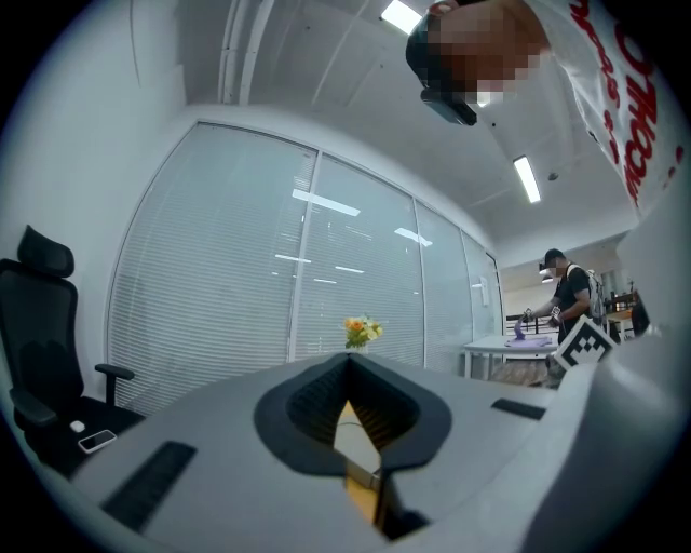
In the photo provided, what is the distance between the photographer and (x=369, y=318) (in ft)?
2.23

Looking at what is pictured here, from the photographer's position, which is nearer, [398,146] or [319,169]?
[319,169]

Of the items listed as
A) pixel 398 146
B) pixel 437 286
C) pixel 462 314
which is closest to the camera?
pixel 437 286

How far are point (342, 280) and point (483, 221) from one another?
11.866ft

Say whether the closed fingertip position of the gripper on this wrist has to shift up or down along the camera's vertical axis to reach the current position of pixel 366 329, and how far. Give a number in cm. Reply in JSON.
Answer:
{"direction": "down", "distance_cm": 16.6}

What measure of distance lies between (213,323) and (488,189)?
4.19 m

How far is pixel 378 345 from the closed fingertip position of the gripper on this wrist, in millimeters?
1016

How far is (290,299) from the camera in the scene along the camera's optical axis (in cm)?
84.5

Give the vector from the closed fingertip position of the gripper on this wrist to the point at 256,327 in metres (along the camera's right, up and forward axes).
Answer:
(-0.457, -0.207, 0.627)

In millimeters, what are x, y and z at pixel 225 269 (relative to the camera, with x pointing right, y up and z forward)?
(-615, 33, 718)

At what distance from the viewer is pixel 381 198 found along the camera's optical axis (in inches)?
52.47

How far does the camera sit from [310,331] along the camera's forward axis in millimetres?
849

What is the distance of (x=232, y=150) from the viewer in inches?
32.30

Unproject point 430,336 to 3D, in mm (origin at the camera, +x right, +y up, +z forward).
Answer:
(723, -521, 1265)

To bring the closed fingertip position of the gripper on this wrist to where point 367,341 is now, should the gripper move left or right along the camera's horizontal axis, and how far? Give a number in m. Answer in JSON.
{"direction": "right", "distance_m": 0.081}

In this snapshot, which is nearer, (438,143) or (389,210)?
(389,210)

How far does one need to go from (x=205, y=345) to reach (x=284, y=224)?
2.537 ft

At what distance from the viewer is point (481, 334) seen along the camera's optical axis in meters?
1.80

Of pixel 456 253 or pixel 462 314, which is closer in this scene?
pixel 462 314

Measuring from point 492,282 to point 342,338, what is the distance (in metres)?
3.10

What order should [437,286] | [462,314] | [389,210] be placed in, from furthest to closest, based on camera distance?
[462,314] > [437,286] > [389,210]

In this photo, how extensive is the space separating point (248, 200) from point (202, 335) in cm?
77.7

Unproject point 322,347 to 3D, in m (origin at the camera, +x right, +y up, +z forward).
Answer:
(-0.132, -0.396, 0.857)

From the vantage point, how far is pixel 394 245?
1.27m

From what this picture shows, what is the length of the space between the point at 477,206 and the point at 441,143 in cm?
160.8

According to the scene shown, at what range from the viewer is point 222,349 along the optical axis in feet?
2.10

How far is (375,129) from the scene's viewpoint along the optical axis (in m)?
1.63
